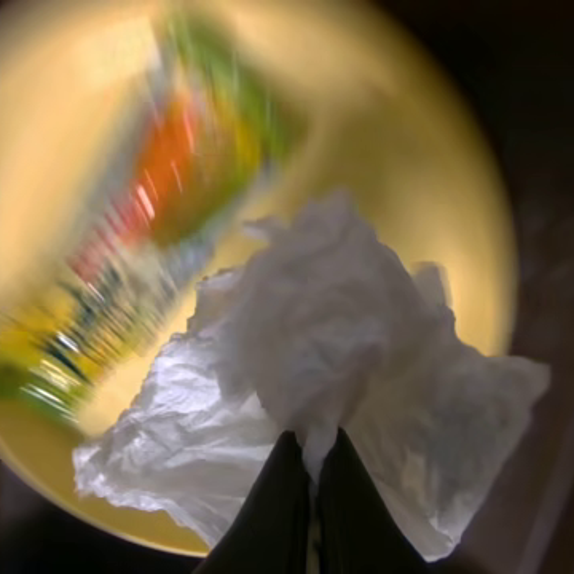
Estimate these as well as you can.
- Must the end effector translate rightward to align with the round yellow plate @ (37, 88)?
- no
- Tell me how far the end effector's fingertips are from the tissue. A rough figure will do. Don't use digits.
- two centimetres
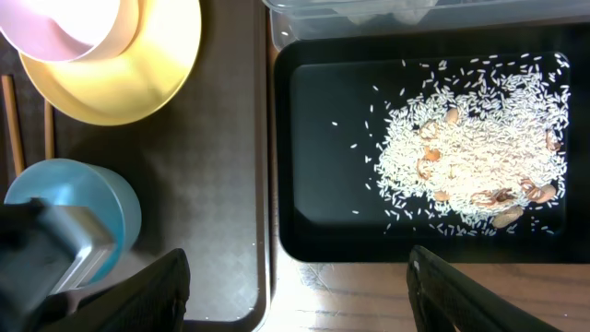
- Must the end effector translate rightward to align with the round yellow plate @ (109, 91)?
- no
- Tell me how far the end effector's fingertips are from the black tray @ (326, 69). A rough figure will do. Don't use digits.
- twenty-three centimetres
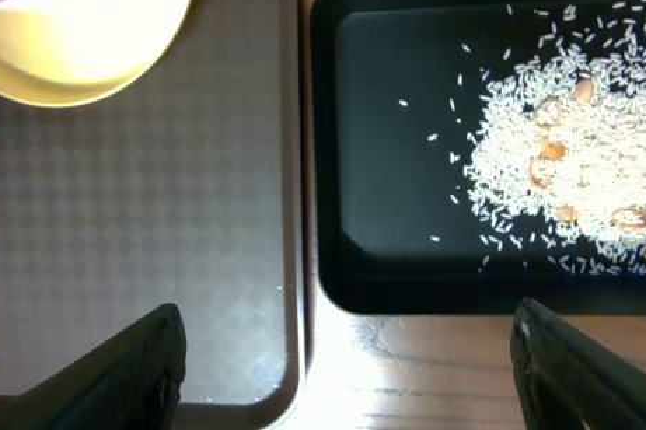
- Must the end effector translate rightward to align with the round yellow plate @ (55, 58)?
- no
- Tell me how far the end effector's fingertips are from the black tray @ (391, 17). A rough figure will do. Don't use digits.
- twenty-three centimetres
